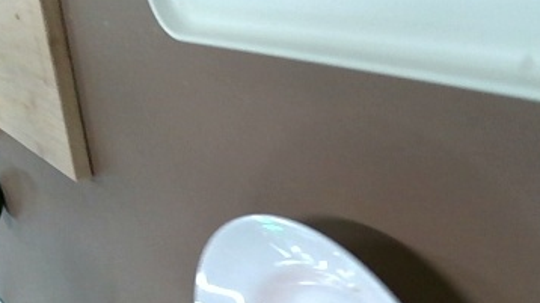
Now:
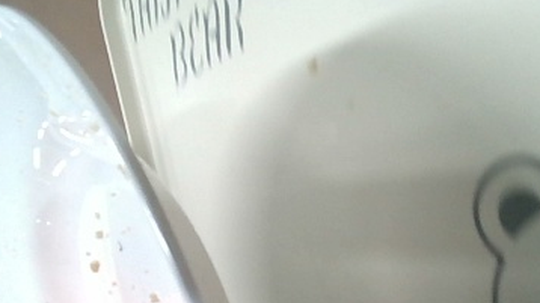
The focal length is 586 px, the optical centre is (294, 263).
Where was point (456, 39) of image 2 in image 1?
out of view
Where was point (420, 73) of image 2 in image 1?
out of view
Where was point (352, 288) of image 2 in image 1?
out of view
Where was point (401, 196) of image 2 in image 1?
out of view
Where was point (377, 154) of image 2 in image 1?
out of view
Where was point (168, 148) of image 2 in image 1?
out of view
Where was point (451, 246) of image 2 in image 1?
out of view
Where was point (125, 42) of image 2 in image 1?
out of view
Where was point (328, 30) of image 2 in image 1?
out of view
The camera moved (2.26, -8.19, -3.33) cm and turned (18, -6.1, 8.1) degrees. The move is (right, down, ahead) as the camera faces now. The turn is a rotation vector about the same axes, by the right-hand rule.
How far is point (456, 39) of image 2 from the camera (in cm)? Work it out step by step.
Match in image 1: out of view, so can't triangulate
Estimated depth ~ 18.5 cm
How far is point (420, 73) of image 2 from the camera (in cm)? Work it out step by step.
Match in image 1: out of view, so can't triangulate
Estimated depth ~ 20.0 cm
